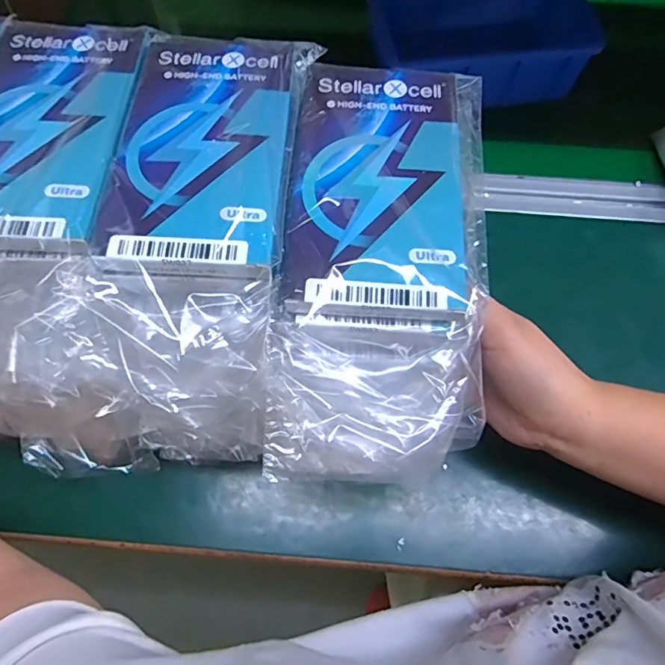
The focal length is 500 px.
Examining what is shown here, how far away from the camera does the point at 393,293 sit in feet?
0.690

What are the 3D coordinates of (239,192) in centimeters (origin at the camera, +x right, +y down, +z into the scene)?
(-4.2, -6.3, 22.4)

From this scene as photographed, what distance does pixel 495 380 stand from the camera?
11.38 inches

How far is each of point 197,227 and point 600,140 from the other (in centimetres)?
100.6

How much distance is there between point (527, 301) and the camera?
424 mm

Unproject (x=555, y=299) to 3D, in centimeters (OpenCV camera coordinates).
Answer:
(18.9, -2.7, 41.9)

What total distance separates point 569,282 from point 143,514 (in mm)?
385

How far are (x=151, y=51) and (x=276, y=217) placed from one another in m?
0.124

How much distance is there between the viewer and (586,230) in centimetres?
44.2

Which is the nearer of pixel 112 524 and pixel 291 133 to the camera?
pixel 291 133

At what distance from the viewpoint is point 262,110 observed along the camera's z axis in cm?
24.3

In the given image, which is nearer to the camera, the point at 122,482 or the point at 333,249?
the point at 333,249

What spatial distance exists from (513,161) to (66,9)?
613 mm

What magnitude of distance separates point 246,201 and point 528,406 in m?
0.188

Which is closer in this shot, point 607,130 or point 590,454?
point 590,454

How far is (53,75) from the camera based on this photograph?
251 millimetres

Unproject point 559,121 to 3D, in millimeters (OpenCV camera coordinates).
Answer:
(452, -421, 987)

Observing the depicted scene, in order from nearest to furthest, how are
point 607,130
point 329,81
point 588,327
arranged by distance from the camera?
1. point 329,81
2. point 588,327
3. point 607,130

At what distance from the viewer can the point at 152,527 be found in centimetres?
34.5

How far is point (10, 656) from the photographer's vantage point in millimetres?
200

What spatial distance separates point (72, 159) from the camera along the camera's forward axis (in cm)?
23.0

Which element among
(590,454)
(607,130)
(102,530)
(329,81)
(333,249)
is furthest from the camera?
(607,130)

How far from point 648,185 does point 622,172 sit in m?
0.028
